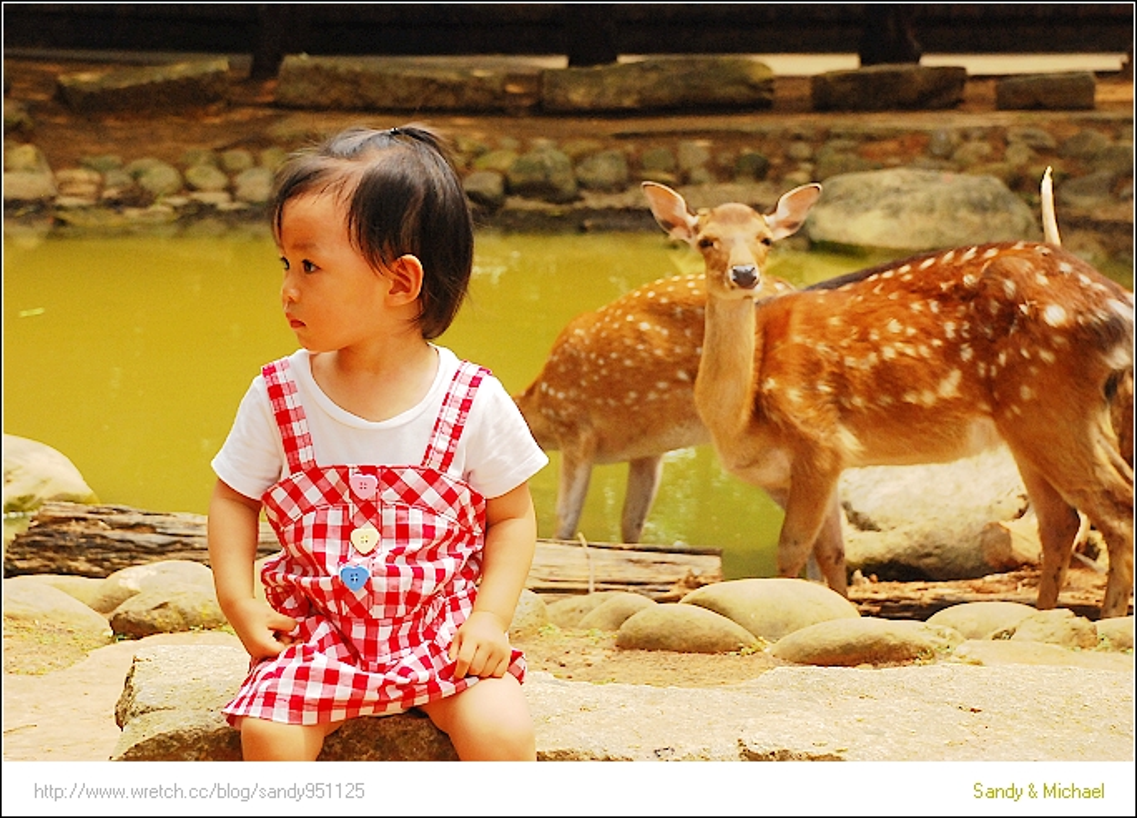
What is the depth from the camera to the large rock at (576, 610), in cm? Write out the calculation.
Opposite edges: (547, 616), (619, 592)
Actual span across the line of sight ~ 21.1 cm
Span in the image = sqrt((619 - 547)**2 + (616 - 592)**2) = 76 px
Focal length ~ 1540 px
Depth = focal length * actual span / span in the image = 1540 * 21.1 / 76 = 427.6 cm
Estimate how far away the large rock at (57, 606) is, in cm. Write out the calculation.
Opposite edges: (2, 596), (109, 624)
Actual span across the line of sight ~ 28.6 cm
Span in the image = sqrt((109 - 2)**2 + (624 - 596)**2) = 111 px
Depth = focal length * actual span / span in the image = 1540 * 28.6 / 111 = 396.8 cm
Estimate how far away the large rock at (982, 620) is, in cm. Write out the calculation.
Opposite edges: (930, 616), (1032, 616)
Actual span across the line of sight ~ 27.6 cm
Span in the image = 1032 - 930 = 102 px
Depth = focal length * actual span / span in the image = 1540 * 27.6 / 102 = 416.7 cm
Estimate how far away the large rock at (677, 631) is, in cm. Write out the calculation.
Opposite edges: (617, 632), (756, 640)
Actual span across the line of sight ~ 33.4 cm
Span in the image = sqrt((756 - 617)**2 + (640 - 632)**2) = 139 px
Depth = focal length * actual span / span in the image = 1540 * 33.4 / 139 = 370.0 cm
